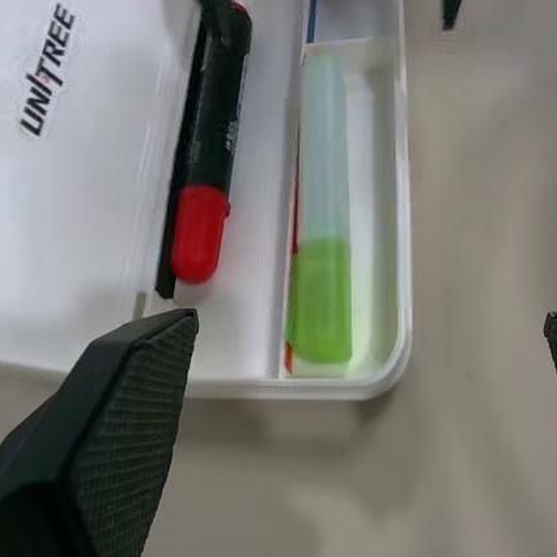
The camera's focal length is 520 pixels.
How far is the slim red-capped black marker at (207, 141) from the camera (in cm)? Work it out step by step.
True size: about 1.4 cm
Endpoints: (190, 139), (234, 145)
Apparent size = sqrt((234 - 190)^2 + (145 - 139)^2) = 44 px
Distance from the camera = focal length * true size / apparent size = 520 * 1.4 / 44 = 16.5 cm
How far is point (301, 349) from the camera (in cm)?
15.6
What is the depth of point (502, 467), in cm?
15.0
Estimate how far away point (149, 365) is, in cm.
7.7
